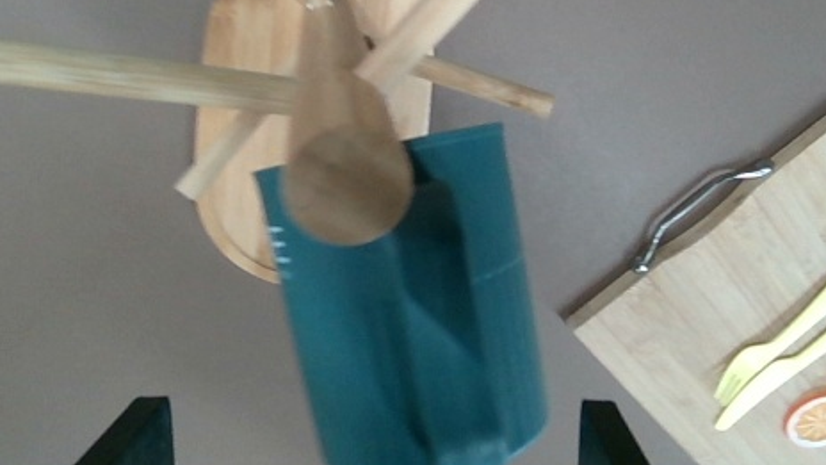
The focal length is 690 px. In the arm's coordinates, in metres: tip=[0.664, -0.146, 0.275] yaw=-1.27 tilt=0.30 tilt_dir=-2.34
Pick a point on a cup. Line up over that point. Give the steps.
Cup: at (404, 298)
Where the gripper would land: (371, 414)
Error right in the picture ≈ 0.009 m
Error up in the picture ≈ 0.031 m
Picture right, in the arm's axes = (cos(yaw), sin(yaw)) = (cos(-1.27), sin(-1.27)) = (0.296, -0.955)
Picture up, in the arm's axes = (-sin(yaw), cos(yaw)) = (0.955, 0.296)
Move = error right × picture right + error up × picture up = 0.009 × (0.296, -0.955) + 0.031 × (0.955, 0.296) = (0.032, 0.001) m
New position = tip + move = (0.664, -0.146) + (0.032, 0.001) = (0.696, -0.145) m
Distance to move = √(0.032² + 0.001²) = 0.032 m
Lined up before moving (within 0.02 m)? 0.032 ≥ 0.02, so no
